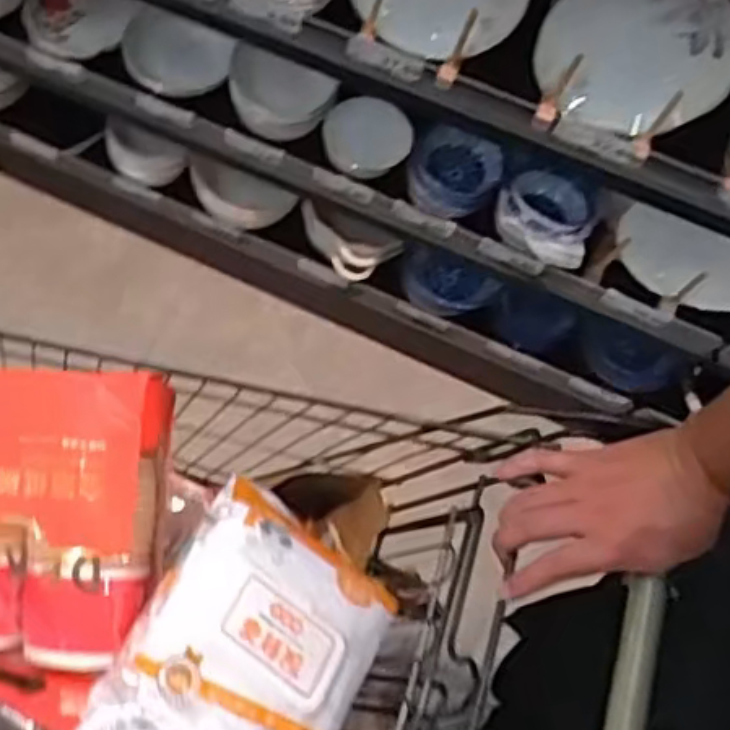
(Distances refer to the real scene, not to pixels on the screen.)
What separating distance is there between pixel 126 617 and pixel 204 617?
82 millimetres

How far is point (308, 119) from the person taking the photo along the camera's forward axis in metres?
1.306

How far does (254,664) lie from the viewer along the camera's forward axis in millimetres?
695

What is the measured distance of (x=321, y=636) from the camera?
729 millimetres

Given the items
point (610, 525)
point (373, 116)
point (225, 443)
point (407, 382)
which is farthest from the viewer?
point (407, 382)

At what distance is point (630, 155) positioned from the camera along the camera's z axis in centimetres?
112.5

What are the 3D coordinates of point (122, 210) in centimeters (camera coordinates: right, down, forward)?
(-43.8, -28.0, 160.8)

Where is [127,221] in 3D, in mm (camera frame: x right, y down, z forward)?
(-433, -262, 1626)

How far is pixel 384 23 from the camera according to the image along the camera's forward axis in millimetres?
1067

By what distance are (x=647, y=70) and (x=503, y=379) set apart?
70.1 centimetres

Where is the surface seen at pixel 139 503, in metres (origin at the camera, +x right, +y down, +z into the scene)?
(-0.188, 0.114, 0.751)

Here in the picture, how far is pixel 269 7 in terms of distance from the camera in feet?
3.597

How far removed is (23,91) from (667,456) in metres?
1.233

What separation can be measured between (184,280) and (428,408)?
48.7cm

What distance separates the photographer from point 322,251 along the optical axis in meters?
1.558

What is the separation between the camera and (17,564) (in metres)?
0.746

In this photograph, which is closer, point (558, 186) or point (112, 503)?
point (112, 503)

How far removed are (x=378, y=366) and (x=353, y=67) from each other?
661mm

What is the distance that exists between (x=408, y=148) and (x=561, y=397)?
55.6 cm

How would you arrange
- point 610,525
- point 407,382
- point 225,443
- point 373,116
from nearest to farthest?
point 610,525 → point 225,443 → point 373,116 → point 407,382

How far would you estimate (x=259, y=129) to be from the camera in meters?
1.331

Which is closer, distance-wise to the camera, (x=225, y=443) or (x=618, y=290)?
(x=225, y=443)

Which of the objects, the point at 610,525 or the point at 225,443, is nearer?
the point at 610,525
